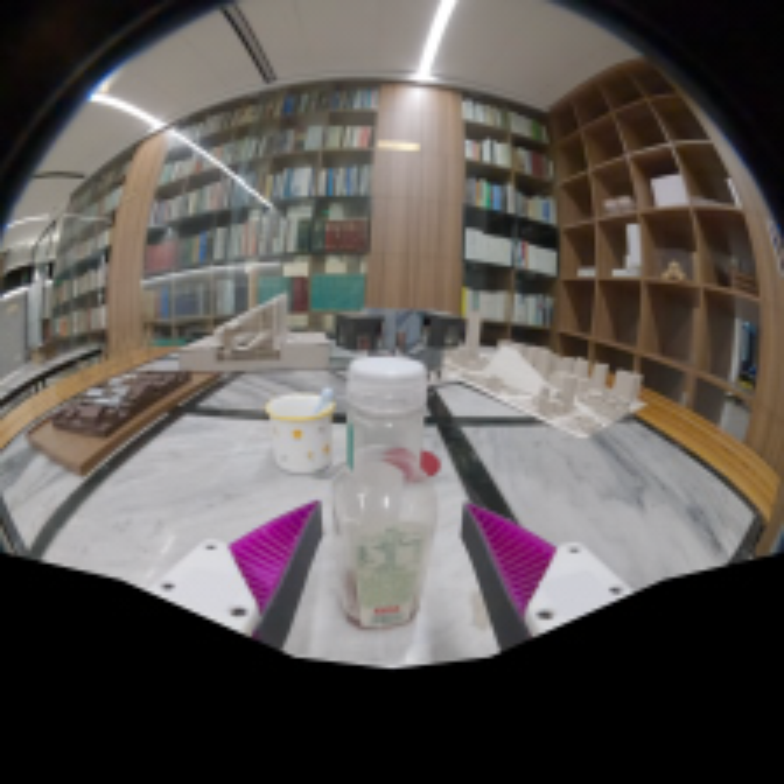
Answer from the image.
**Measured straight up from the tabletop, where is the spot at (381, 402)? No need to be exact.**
About 7 inches.

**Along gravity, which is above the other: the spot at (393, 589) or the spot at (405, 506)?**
The spot at (405, 506).

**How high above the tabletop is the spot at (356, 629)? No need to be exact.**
About 0 inches.

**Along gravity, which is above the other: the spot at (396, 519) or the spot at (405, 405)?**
The spot at (405, 405).

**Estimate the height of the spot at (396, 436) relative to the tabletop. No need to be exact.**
About 7 inches.

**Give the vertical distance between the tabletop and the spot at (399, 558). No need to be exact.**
About 4 inches.

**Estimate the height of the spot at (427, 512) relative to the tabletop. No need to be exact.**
About 5 inches.

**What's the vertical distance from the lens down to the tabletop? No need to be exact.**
About 9 inches.

